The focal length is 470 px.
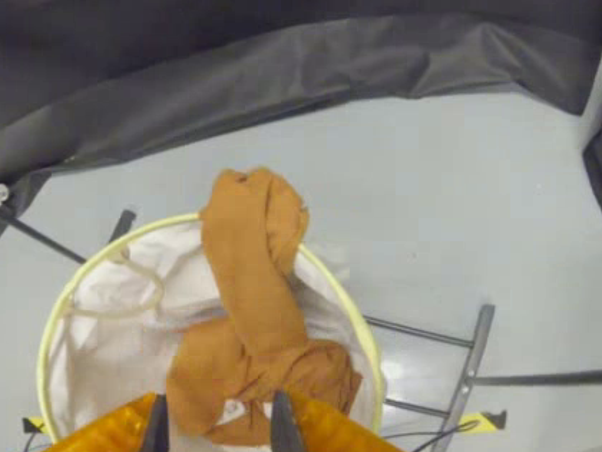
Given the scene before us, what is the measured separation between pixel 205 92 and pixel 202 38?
0.147 metres

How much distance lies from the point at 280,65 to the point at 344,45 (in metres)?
0.156

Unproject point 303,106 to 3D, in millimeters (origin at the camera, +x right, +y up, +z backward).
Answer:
(11, 302, -1005)

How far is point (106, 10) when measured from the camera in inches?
26.50

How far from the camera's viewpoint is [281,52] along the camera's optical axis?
3.073 feet

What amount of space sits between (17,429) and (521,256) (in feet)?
3.877

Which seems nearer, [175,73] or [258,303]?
[258,303]

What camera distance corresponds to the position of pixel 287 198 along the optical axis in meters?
0.410

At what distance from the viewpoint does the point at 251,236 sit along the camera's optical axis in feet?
1.335

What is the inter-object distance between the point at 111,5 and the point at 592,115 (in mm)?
1027

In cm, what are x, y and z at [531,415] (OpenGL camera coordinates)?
(43.4, -38.0, -69.6)

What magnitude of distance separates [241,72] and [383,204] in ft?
1.433

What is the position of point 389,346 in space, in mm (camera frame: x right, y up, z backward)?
(166, -245, -802)

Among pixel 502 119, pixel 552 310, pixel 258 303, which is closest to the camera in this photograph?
pixel 258 303

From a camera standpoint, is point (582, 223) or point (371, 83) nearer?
point (582, 223)

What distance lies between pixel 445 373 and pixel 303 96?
702 mm

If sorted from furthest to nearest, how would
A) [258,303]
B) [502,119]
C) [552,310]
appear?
1. [502,119]
2. [552,310]
3. [258,303]

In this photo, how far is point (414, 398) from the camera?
0.756m

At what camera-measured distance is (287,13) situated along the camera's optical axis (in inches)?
33.20

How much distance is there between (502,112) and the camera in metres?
0.942

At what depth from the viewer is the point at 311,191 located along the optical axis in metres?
0.936

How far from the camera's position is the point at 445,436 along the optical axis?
2.318ft

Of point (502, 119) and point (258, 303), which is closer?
point (258, 303)
